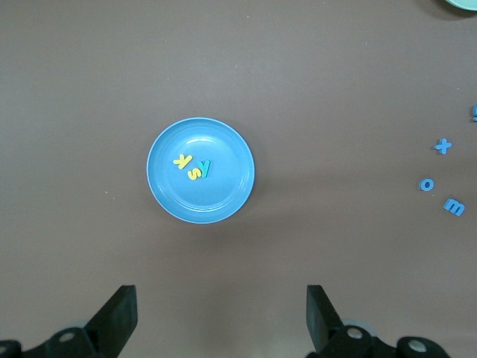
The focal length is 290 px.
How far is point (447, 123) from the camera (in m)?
0.545
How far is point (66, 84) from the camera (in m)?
0.520
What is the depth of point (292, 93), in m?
0.529
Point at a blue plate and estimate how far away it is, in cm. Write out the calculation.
Pixel: (204, 192)
Opposite edges: (147, 170), (253, 170)
Apparent size = 253 - 147 = 106 px
True size ~ 19.5 cm
Depth = focal length * true size / apparent size = 290 * 19.5 / 106 = 53.3 cm
